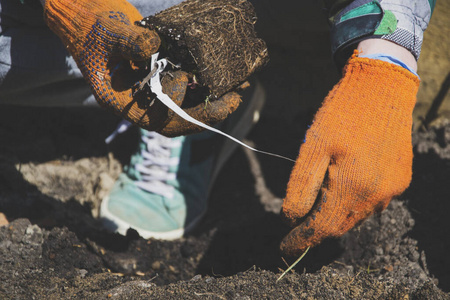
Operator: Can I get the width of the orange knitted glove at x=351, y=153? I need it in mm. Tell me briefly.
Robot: 89 millimeters
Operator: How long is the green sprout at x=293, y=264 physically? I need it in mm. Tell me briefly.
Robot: 39 millimeters, roughly.
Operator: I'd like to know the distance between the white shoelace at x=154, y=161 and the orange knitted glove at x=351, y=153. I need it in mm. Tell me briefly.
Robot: Straight line: 253 millimeters.
